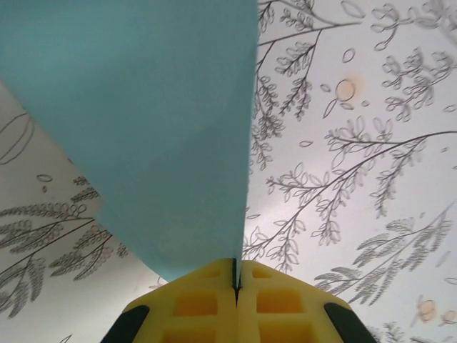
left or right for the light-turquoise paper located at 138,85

left

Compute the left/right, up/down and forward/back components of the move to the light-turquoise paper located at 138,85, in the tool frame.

left 34 mm, up 57 mm, forward 31 mm

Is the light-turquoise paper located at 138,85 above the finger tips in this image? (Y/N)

Y

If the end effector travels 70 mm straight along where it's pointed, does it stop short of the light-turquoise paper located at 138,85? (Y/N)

N

